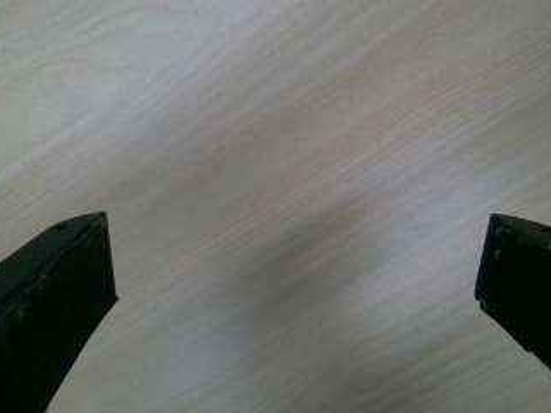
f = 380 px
Pixel x=374, y=319 is at a depth of 15.7 centimetres.
Going straight from pixel x=243, y=293 to pixel x=116, y=257 covers 5.7 centimetres.
The vector from pixel x=374, y=319 to pixel x=200, y=162 has a length of 9.8 centimetres.
In this image, the depth of pixel x=243, y=293 is roughly 15.7 centimetres.
From the viewpoint of this photo, pixel x=264, y=284 is 15.7 centimetres away.
From the lens, pixel x=116, y=257 is about 15.7 centimetres away.
The straight-line distance between pixel x=6, y=140 and pixel x=264, y=284 is 12.8 centimetres.
